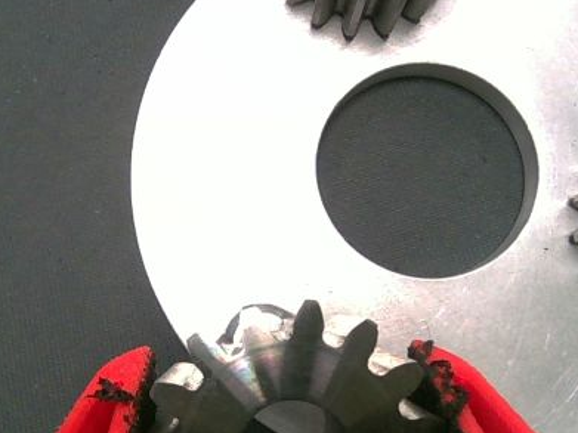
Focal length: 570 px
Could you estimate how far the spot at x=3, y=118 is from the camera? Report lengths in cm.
The depth is 13.4 cm.
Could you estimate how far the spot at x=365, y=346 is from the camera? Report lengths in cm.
The depth is 8.1 cm.
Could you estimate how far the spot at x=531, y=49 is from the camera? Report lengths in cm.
The depth is 14.2 cm.
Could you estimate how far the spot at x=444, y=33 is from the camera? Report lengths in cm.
The depth is 14.2 cm.
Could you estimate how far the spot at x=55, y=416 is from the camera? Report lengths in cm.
The depth is 12.5 cm.
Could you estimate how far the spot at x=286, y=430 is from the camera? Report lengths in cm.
The depth is 11.8 cm.
